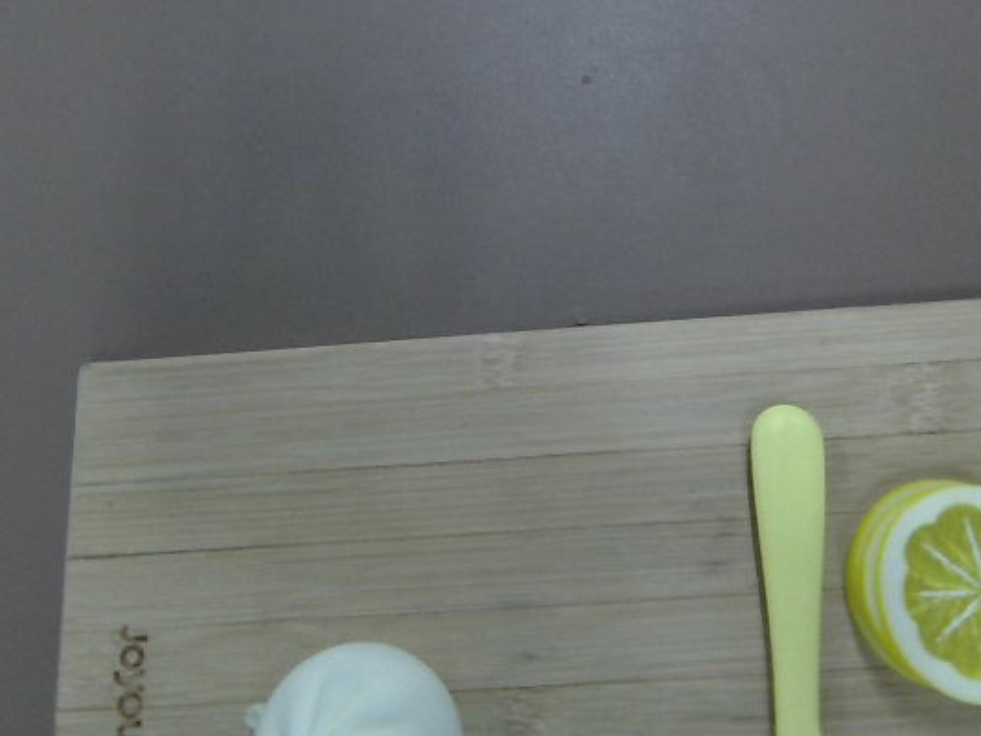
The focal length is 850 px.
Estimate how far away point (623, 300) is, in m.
0.301
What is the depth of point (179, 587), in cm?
27.0
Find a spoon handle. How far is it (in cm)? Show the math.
Pixel: (784, 433)
Endpoints: (762, 570), (821, 570)
Size in the image = 821 - 762 = 59 px
Real size ≈ 1.7 cm
Depth = focal length · real size / size in the image = 850 · 1.7 / 59 = 24.5 cm
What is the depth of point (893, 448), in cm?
26.7
